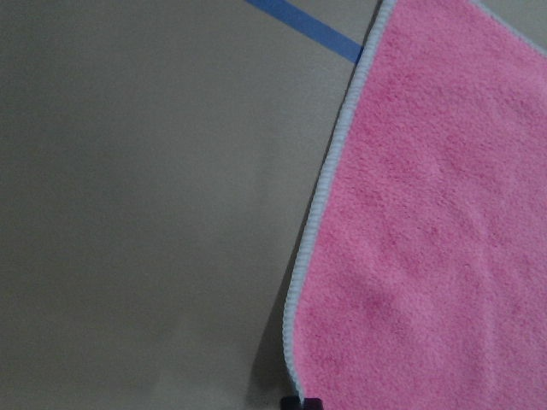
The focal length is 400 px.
**Point (383, 44) is it farther from camera than point (33, 348)?**
yep

**How far is point (148, 26) from me, looking through this camera, in centimeters?**
16.2

**How much distance separates the camera from point (191, 172), in centimeters?**
16.4

**Estimate the distance that separates point (33, 348) and point (148, 26). Give it in centimeters.**
13.2

**Range to point (319, 144), in centimeters?**
18.4

**Estimate how far point (376, 390) lies from point (196, 214) in the physical scene. Give it in centimeters.**
11.4

